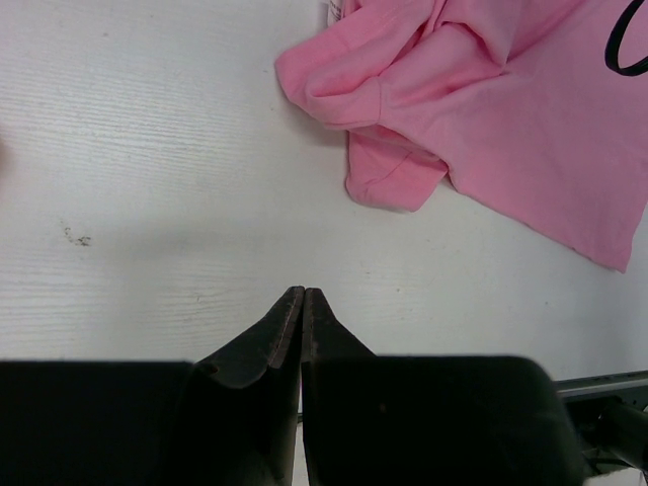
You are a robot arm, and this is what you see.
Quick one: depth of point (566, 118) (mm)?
397 millimetres
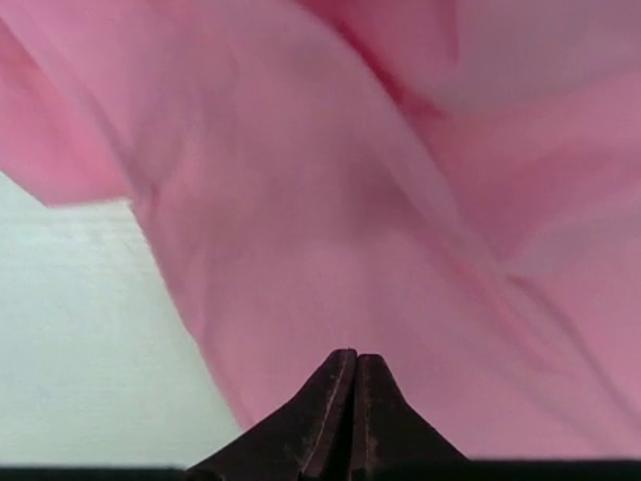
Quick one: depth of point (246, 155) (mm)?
201 millimetres
